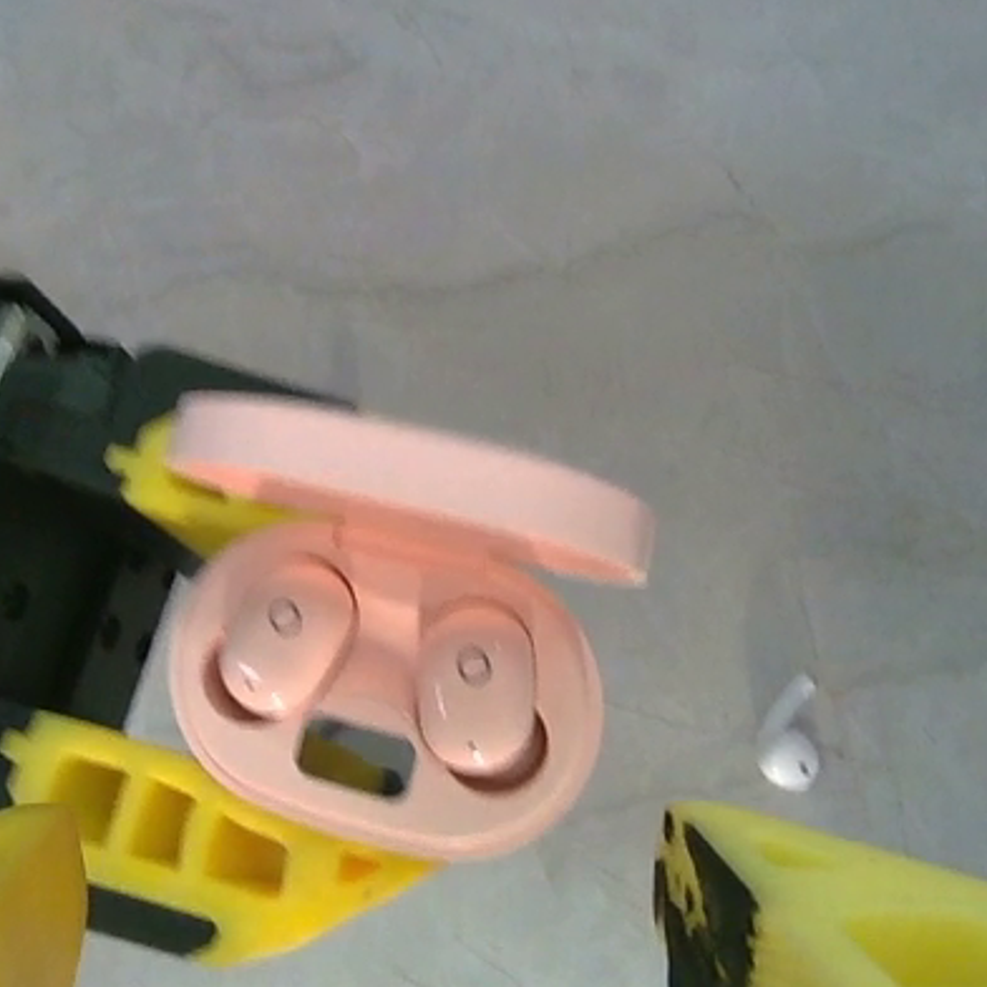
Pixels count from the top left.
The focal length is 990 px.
**Question:** Which vertical edge of the frame is not the closest one to the white earbud at (791,761), left or right?
[A] right
[B] left
**Answer:** [B]

**Question:** To remove the white earbud at (791,761) from the shot by discarding one half, left or right, which half goes?
[A] right
[B] left
**Answer:** [A]

